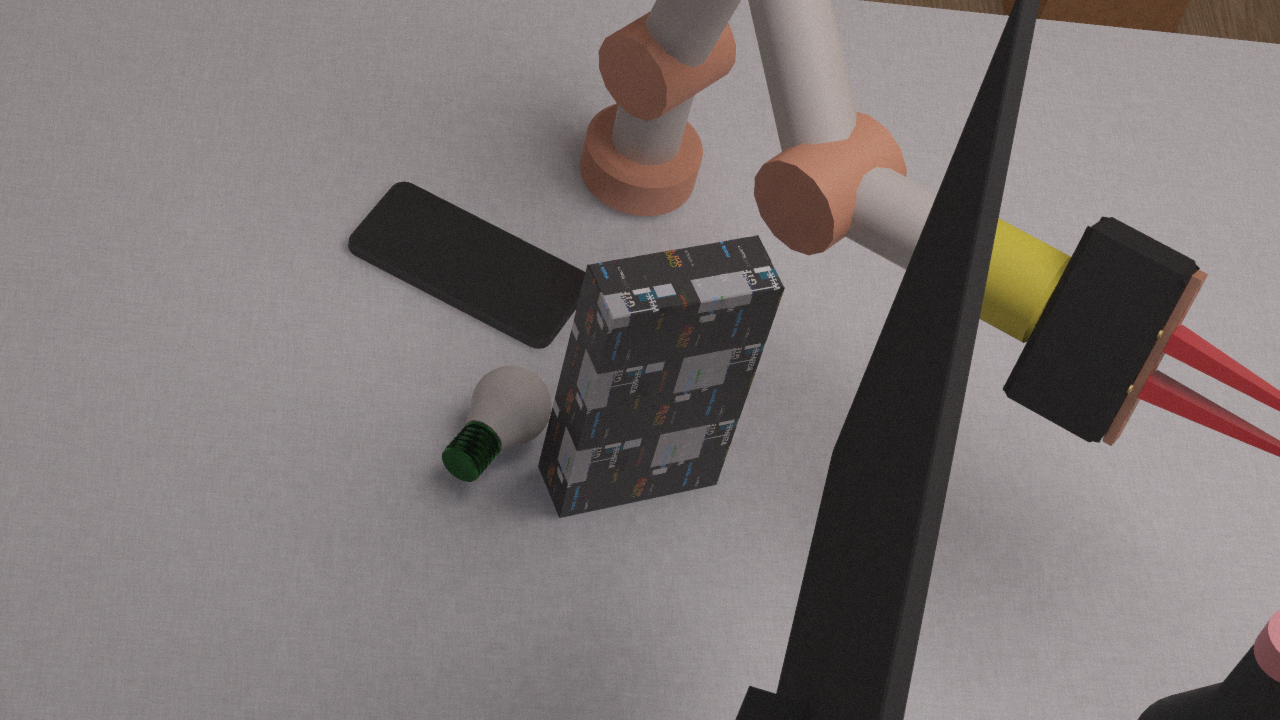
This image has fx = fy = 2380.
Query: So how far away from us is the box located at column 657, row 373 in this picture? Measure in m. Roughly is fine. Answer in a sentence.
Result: Its depth is about 1.3 meters.
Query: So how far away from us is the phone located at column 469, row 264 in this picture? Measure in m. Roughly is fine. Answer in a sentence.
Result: Its depth is about 1.5 meters.
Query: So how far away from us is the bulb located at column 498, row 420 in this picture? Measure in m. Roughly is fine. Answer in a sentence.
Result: Its depth is about 1.4 meters.
